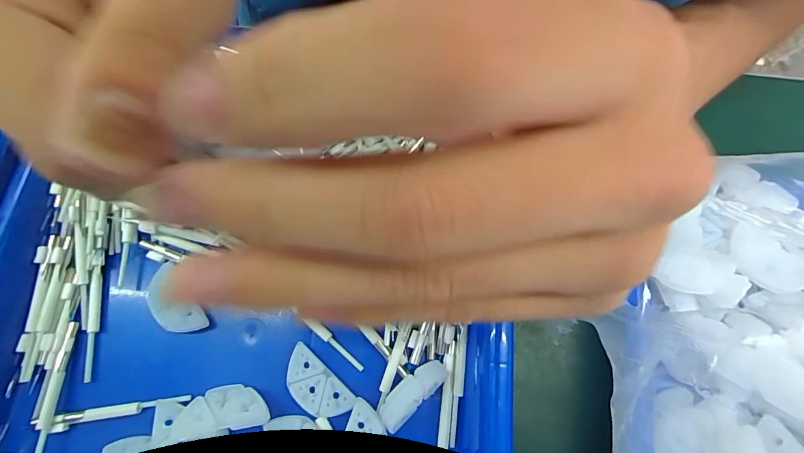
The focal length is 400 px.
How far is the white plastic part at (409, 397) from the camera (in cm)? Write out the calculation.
Opposite edges: (441, 362), (383, 423)
Physical size: about 3.8 cm
Size in the image = sqrt((441 - 383)^2 + (423 - 362)^2) = 84 px
Distance = focal length * physical size / size in the image = 400 * 3.8 / 84 = 18.1 cm
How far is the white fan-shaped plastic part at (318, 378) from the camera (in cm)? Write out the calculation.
Opposite edges: (293, 350), (351, 409)
Physical size: about 4.0 cm
Size in the image = sqrt((351 - 293)^2 + (409 - 350)^2) = 83 px
Distance = focal length * physical size / size in the image = 400 * 4.0 / 83 = 19.3 cm
